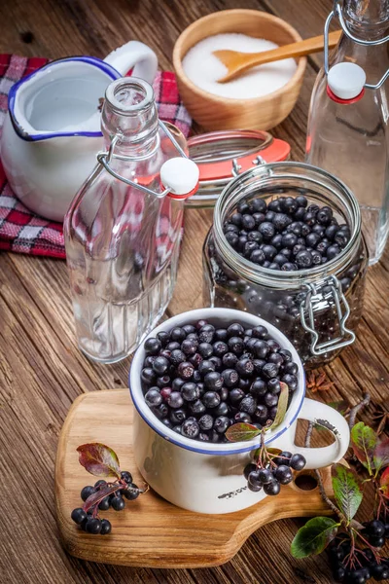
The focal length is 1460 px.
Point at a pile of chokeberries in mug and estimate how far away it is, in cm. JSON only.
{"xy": [215, 379], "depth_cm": 77.6}
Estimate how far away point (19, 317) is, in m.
0.927
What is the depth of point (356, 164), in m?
0.941
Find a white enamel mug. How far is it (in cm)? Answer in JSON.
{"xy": [229, 460], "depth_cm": 77.4}
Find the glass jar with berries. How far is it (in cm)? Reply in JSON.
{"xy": [289, 256], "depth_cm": 85.1}
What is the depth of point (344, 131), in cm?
92.4
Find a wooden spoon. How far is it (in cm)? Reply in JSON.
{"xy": [271, 55], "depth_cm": 97.5}
